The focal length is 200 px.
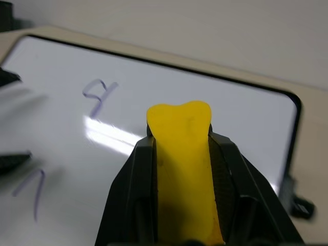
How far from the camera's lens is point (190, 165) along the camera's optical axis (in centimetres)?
9.2

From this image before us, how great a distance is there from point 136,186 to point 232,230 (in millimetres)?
36

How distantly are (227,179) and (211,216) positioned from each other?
2.7 cm

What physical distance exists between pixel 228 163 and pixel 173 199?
0.03 meters

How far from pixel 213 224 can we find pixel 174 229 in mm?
16

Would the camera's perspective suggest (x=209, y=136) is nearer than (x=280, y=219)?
No

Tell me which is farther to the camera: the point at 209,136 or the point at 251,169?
the point at 209,136

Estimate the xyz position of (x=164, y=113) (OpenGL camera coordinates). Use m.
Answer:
(0.001, 0.005, -0.105)

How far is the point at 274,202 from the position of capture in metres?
0.06

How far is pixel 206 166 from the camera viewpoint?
9.1cm

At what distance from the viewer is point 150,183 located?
2.56 inches

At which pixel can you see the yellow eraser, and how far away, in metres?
(183,154), 0.094 metres

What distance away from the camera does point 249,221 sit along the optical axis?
0.06 meters

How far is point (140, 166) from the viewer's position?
0.07 m

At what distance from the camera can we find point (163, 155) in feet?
0.31

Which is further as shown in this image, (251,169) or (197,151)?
(197,151)

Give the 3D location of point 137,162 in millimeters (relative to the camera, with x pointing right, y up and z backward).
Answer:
(-9, -14, -74)

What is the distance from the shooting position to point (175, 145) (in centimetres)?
9.6
